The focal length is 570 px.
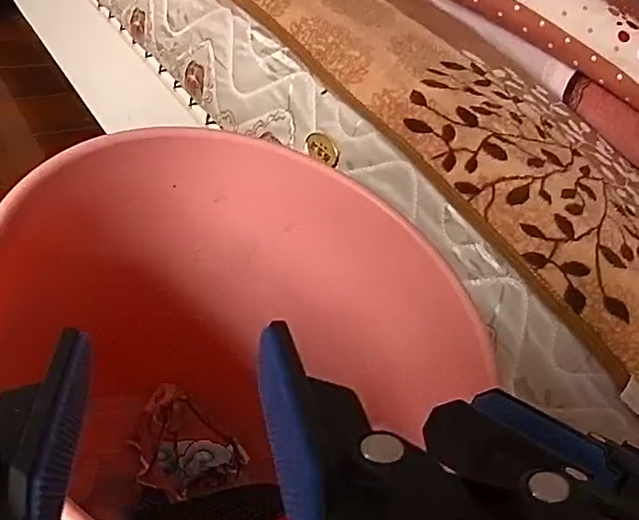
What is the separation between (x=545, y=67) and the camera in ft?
2.146

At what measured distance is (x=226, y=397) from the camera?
39.7cm

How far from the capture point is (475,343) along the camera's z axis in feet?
0.858

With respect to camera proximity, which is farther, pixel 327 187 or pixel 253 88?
pixel 253 88

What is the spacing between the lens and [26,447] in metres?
0.075

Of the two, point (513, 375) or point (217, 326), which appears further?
point (513, 375)

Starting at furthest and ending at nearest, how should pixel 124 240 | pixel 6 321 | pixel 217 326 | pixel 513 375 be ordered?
pixel 513 375, pixel 217 326, pixel 124 240, pixel 6 321

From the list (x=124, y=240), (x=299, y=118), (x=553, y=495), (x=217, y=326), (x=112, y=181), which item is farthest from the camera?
(x=299, y=118)

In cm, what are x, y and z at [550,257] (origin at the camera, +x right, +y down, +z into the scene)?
(19.3, 0.2, 44.7)

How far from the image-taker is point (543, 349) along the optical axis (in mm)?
474

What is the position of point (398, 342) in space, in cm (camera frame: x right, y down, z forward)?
(4.3, 4.4, 30.4)

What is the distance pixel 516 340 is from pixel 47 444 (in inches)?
18.45

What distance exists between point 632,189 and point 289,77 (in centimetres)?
40.3

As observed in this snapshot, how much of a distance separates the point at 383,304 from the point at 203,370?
15.1 centimetres

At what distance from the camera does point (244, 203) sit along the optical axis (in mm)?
309

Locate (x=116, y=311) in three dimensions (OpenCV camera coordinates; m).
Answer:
(-0.116, 0.031, 0.317)

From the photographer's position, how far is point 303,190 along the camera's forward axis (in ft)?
1.003

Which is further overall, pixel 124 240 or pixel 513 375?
pixel 513 375

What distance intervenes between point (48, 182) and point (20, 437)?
0.158 metres

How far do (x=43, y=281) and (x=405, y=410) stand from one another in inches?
7.46

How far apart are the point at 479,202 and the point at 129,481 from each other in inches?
13.57

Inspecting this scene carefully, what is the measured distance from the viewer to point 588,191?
1.646 feet

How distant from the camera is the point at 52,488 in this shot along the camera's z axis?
76 mm
